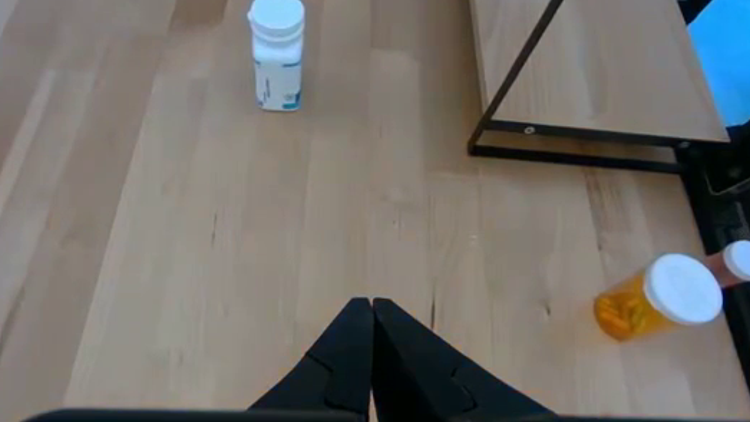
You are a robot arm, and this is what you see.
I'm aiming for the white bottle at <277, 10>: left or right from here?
Left
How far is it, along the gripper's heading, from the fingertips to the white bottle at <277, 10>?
Around 27.2 centimetres
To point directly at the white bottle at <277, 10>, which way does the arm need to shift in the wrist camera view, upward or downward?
Up
